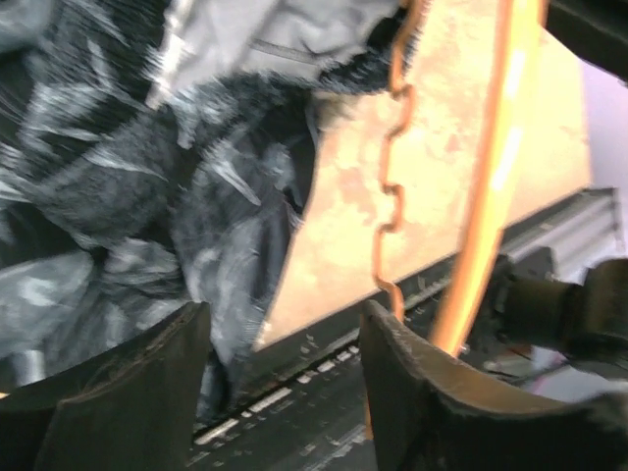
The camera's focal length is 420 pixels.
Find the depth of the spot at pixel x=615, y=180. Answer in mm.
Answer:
571 mm
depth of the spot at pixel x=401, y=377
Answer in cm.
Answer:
8.4 cm
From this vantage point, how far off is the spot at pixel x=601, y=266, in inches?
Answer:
13.4 in
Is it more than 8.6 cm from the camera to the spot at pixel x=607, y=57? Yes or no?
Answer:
yes
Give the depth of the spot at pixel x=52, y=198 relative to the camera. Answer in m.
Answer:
0.181 m
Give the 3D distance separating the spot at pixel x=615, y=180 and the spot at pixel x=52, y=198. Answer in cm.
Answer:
65.4 cm
